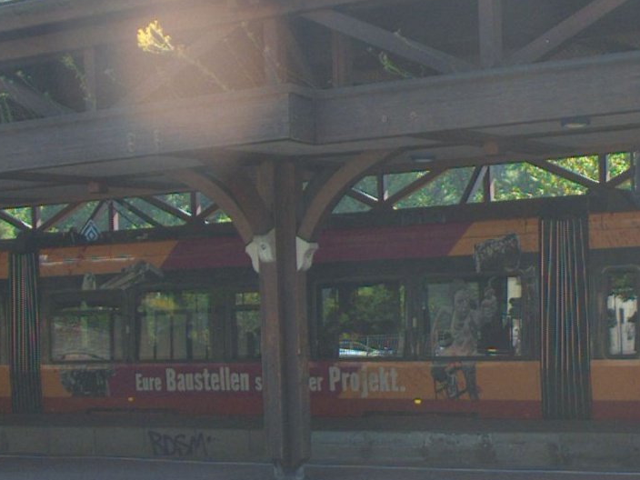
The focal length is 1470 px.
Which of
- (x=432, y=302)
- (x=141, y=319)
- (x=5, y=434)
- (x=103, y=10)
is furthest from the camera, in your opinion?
(x=141, y=319)

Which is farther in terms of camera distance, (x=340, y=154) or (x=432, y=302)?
(x=432, y=302)

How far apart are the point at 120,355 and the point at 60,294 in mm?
1510

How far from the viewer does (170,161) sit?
45.6ft

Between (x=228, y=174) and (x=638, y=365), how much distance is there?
8931 millimetres

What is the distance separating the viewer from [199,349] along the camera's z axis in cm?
2650

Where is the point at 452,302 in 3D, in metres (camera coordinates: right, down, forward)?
(2.05, 0.92, 22.66)

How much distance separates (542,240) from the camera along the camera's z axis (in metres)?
21.9

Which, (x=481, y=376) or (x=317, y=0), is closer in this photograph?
(x=317, y=0)

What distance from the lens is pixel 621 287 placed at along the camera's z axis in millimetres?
23443

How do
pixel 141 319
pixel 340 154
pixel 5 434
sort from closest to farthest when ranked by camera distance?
pixel 340 154 → pixel 5 434 → pixel 141 319

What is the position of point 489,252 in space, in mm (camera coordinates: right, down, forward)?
(2596, 180, 22377)

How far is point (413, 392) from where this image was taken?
23057mm

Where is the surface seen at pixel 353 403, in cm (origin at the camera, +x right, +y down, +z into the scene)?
(54, 252, 2372)

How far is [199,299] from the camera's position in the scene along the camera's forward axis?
87.1 feet

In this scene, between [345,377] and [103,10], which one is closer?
[103,10]

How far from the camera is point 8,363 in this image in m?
28.1

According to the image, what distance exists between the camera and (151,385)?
26094 mm

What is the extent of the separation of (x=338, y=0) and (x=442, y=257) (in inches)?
349

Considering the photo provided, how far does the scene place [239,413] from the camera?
25.1 m

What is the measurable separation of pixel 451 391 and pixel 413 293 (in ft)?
5.39

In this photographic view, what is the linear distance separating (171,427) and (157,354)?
5068 millimetres

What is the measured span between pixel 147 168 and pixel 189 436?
849 cm
